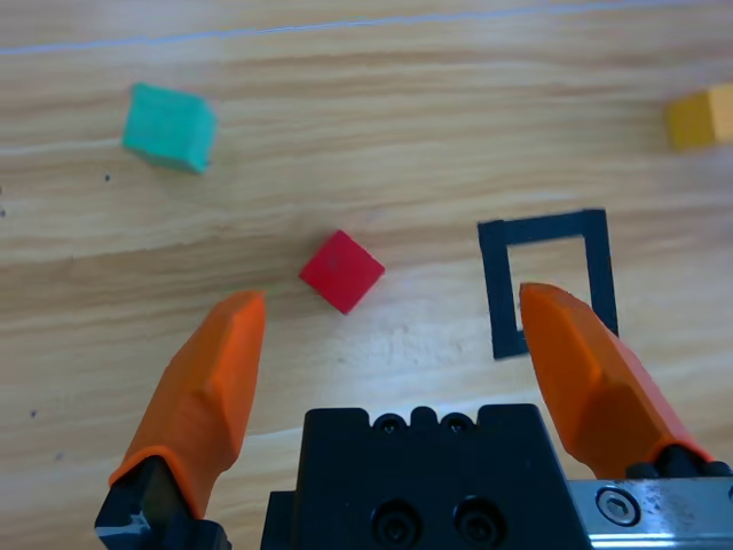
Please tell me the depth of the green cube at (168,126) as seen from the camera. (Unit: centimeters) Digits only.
27.2
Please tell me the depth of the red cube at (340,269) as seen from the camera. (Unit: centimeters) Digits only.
28.4
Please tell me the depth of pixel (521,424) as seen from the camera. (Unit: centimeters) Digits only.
7.6
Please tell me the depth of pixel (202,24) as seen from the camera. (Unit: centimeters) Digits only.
31.4
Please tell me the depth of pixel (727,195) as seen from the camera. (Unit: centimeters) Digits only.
35.5
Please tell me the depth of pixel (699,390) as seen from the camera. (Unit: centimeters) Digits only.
35.4
